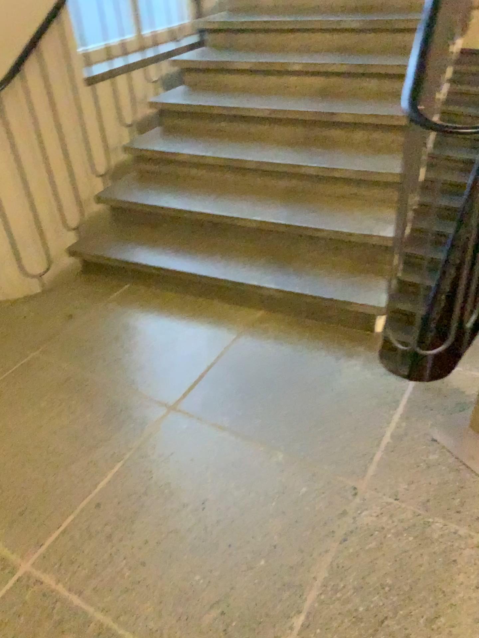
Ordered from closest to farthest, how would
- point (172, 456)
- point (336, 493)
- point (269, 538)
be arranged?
point (269, 538)
point (336, 493)
point (172, 456)

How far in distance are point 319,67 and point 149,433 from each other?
228 cm

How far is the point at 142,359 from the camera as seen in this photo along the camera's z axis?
2156 mm

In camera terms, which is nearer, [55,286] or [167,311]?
[167,311]

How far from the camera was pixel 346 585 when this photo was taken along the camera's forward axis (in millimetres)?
1356

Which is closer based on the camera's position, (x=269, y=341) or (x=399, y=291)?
(x=399, y=291)

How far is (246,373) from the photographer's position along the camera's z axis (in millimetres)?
2043

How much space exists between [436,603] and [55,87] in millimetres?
2805

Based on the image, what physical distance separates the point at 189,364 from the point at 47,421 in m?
0.57

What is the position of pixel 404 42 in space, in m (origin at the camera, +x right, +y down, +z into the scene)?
(0.88, -1.43, 2.79)

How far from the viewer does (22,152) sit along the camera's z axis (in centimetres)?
266

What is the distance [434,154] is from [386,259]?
0.57m

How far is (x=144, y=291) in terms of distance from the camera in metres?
2.56

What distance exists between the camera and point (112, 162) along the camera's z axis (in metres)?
3.24

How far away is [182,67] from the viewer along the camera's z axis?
11.3 ft

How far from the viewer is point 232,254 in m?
2.50

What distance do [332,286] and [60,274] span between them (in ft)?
4.80

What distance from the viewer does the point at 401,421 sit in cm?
179

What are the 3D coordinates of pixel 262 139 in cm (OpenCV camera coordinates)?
(13, -94, 287)

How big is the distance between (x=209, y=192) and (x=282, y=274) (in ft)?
2.34

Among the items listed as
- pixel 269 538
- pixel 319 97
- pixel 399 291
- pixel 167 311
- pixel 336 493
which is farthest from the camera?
pixel 319 97

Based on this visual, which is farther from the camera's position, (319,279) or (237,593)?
(319,279)

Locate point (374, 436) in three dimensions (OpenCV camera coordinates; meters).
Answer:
(0.45, 0.41, 1.75)
